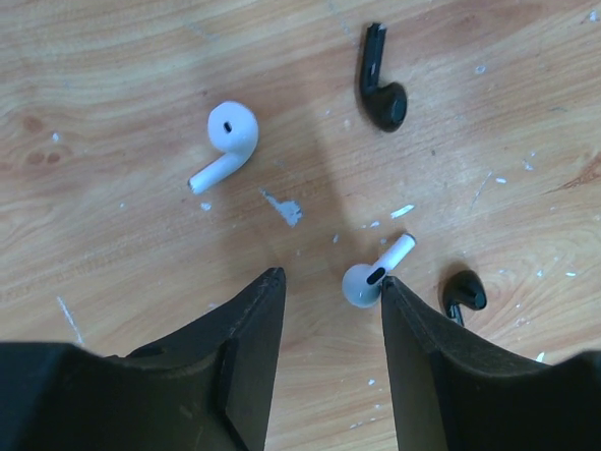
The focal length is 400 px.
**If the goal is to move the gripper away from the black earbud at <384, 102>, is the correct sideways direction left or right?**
Left

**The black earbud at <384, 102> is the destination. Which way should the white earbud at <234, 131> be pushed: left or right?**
Right

